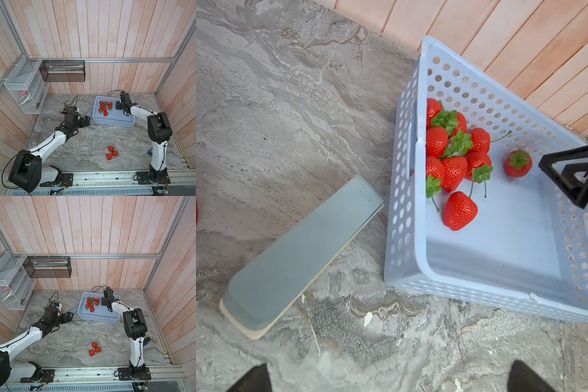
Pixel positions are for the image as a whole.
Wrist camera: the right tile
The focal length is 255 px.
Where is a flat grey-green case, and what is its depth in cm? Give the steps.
Location: (302, 255)
Endpoints: (281, 236), (320, 273)
Span in the image = √((320 - 281)² + (273 - 236)²) = 54 px
Real span ≈ 3.3 cm
Depth = focal length × real span / span in the image = 255 × 3.3 / 54 = 15.6 cm
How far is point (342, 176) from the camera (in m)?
0.269
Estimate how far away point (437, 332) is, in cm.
26.6
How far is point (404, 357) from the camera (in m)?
0.241
